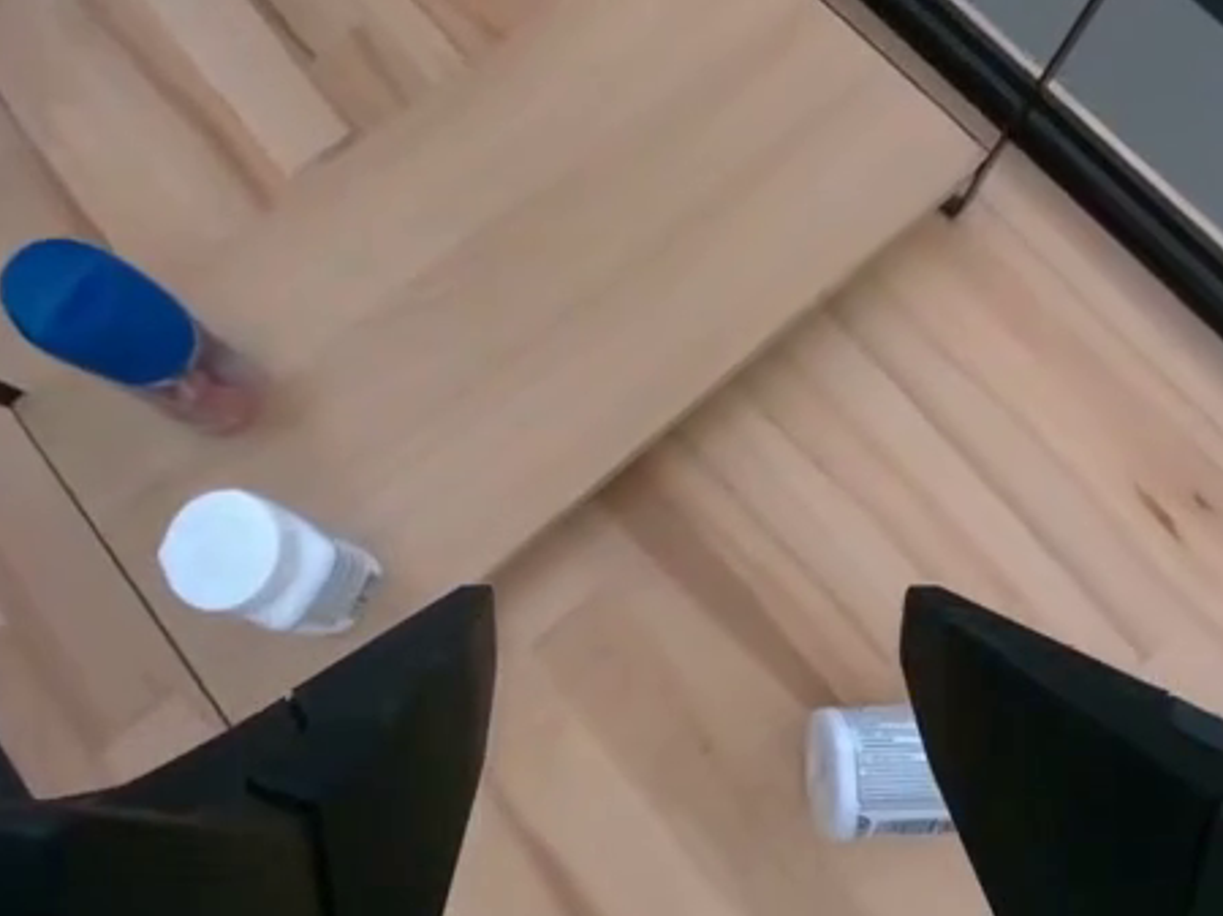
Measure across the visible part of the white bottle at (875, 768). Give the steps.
Physical size ~ 4.5 cm
Endpoints: (870, 706), (881, 833)
Size in the image = sqrt((881 - 870)**2 + (833 - 706)**2) = 127 px
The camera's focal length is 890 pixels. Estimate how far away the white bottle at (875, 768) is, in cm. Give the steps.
Distance = focal length * physical size / size in the image = 890 * 4.5 / 127 = 31.5 cm
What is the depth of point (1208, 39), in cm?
140.3
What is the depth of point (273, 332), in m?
0.388
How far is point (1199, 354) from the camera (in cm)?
41.2
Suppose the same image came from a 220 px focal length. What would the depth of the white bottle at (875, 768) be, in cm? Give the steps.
Distance = focal length * physical size / size in the image = 220 * 4.5 / 127 = 7.8 cm
